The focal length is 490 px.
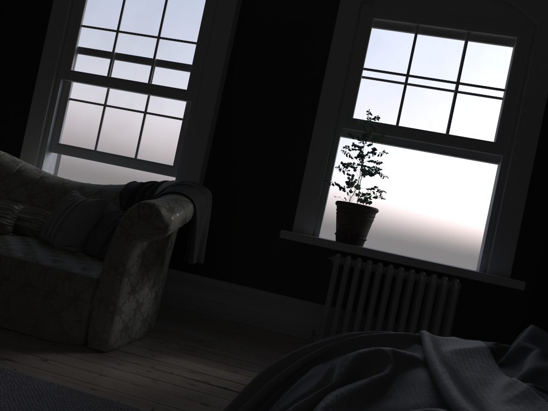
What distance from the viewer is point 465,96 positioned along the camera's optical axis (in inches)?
164

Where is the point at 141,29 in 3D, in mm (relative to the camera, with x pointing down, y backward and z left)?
(-1682, -4702, 1267)

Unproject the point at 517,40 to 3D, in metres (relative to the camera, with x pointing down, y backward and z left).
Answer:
(-1.38, -4.10, -2.05)

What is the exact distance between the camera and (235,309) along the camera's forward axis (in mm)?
4432

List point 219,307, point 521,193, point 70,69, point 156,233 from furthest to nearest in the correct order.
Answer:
1. point 70,69
2. point 219,307
3. point 521,193
4. point 156,233

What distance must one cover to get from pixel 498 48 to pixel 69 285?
383 cm

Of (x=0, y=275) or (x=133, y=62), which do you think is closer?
(x=0, y=275)

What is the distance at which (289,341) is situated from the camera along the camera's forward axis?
4.10 m

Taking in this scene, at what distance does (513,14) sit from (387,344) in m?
3.65

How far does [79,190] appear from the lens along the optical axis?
4116 millimetres

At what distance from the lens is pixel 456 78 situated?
4.19 metres

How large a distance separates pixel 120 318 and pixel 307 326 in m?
1.88

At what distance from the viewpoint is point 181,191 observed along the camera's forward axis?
3272mm

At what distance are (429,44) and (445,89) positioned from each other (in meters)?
0.43

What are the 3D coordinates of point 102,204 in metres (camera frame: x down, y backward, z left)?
(0.00, -3.65, 1.29)

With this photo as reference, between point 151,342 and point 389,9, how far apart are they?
3377 millimetres

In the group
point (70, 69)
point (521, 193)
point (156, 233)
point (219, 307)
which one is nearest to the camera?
point (156, 233)

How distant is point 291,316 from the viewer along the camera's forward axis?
4362mm

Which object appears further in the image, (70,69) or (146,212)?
(70,69)

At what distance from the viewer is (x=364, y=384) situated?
1.15m

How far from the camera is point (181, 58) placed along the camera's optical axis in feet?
15.1

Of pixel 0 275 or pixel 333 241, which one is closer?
pixel 0 275

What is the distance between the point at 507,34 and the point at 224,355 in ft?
11.4
